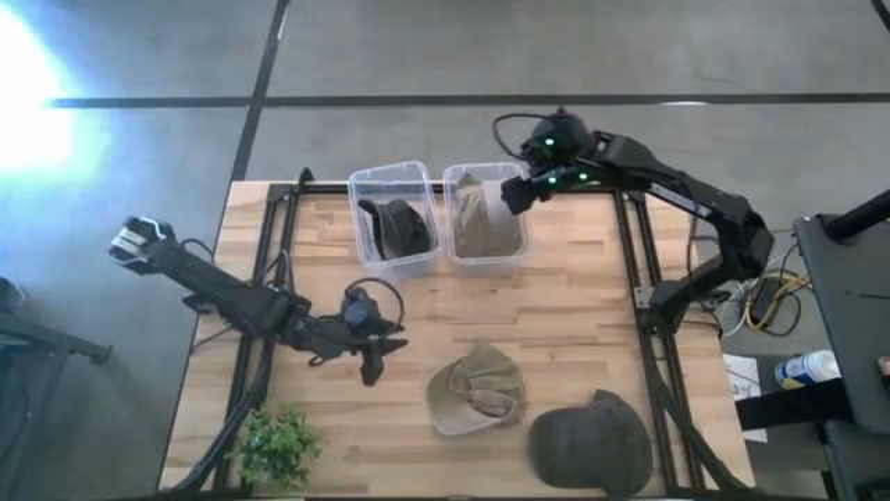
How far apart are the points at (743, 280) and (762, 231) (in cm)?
8.1
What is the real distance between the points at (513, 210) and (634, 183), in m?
0.203
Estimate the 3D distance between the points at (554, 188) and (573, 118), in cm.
13.7
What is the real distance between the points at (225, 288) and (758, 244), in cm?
82.2
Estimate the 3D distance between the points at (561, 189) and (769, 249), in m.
0.329
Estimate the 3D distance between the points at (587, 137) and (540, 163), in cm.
10.3
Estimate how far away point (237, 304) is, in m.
0.689
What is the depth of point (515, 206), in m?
0.783
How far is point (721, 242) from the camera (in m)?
0.673
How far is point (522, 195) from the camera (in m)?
0.780
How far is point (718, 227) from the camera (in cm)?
66.1
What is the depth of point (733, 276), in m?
0.698
